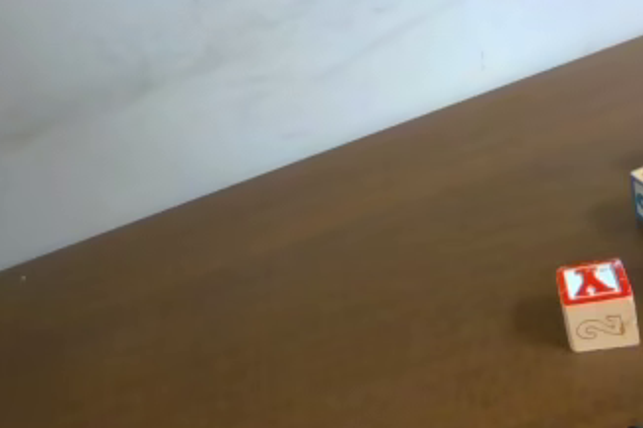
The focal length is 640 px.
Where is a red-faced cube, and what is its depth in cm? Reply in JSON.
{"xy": [594, 288], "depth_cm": 30.0}
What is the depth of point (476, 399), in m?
0.313
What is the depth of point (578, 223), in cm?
39.5
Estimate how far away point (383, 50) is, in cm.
58.4
